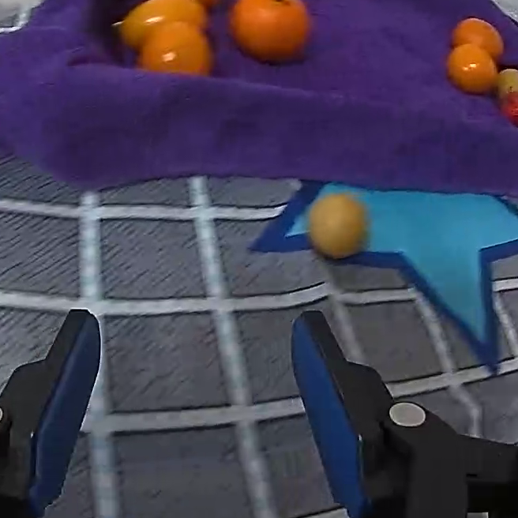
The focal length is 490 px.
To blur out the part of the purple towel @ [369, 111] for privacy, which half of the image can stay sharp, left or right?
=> Left
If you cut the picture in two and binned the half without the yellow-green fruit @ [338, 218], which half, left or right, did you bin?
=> Left
